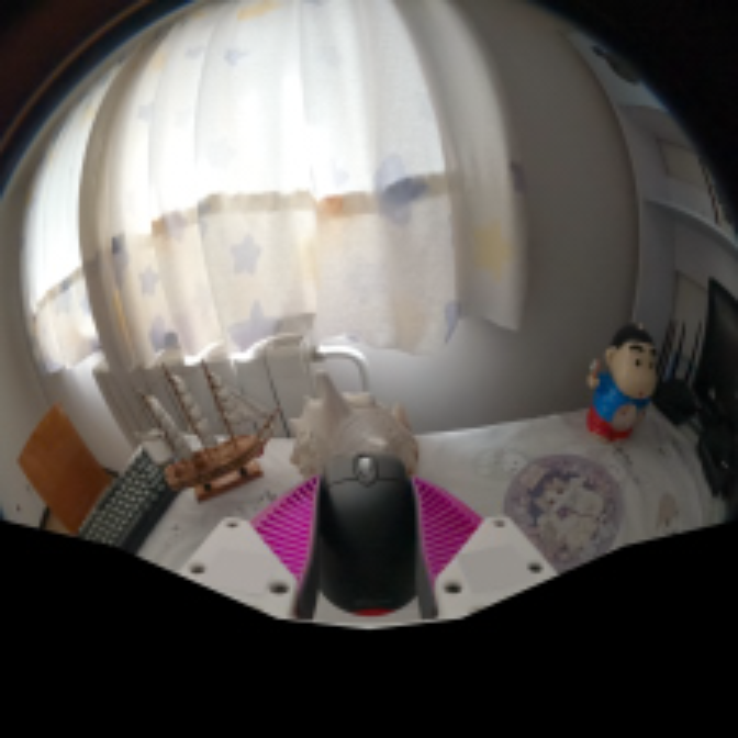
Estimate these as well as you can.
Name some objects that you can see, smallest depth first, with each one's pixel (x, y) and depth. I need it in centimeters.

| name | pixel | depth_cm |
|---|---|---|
| round purple patterned mat | [568, 505] | 31.9 |
| large seashell | [331, 423] | 35.4 |
| wooden model ship | [209, 469] | 36.4 |

